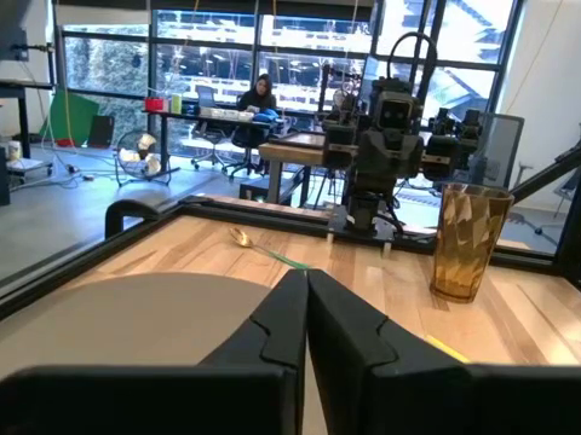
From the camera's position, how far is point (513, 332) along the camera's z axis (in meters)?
0.502

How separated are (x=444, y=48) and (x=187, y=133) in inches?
117.44

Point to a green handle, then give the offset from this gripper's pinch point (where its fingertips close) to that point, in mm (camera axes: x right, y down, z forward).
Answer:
[285, 259], offset (-15, 48, 533)

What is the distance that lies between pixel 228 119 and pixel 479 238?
125.94 inches

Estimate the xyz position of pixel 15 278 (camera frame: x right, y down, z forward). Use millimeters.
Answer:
(-1485, 330, 2022)

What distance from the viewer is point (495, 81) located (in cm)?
426.5

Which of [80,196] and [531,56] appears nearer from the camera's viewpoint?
[80,196]

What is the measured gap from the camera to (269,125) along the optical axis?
344.3cm

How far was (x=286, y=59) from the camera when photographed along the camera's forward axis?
13.993 ft

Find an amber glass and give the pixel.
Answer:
(467, 242)

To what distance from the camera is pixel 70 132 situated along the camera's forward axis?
4290mm

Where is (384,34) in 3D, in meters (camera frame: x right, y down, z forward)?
(0.992, -1.951, 4.225)

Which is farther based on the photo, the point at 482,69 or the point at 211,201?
the point at 482,69

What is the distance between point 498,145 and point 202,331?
3.501m

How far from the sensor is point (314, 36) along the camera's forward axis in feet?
13.869

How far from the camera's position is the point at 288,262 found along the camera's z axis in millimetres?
627

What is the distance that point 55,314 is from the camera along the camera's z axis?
41.3 centimetres

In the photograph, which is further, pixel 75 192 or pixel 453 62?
pixel 453 62

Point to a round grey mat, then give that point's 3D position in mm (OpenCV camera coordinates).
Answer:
[99, 326], at (-202, 116, 402)

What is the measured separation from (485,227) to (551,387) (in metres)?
0.559
